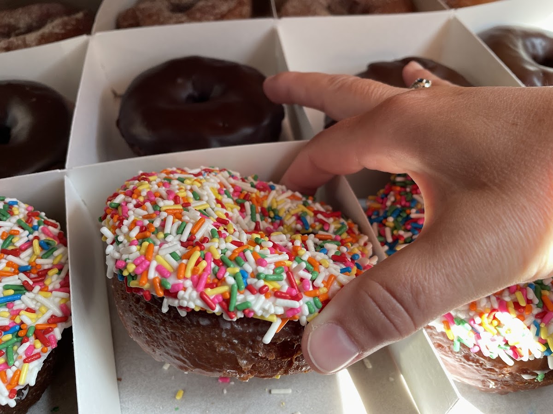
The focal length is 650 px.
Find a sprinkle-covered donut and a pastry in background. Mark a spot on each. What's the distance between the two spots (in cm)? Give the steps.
Sprinkle-covered donut: pixel (224, 267), depth ≈ 21.9 cm
Pastry in background: pixel (197, 107), depth ≈ 30.0 cm
Offset in the image plane ≈ 6.9 cm
Depth offset = 30.0 − 21.9 = 8.1 cm
Straight-line distance = √(offset in the image plane² + depth offset²) = √(6.9² + 8.1²) = 10.6 cm
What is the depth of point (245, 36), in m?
0.357
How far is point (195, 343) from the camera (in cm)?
22.7
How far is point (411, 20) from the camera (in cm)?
36.4
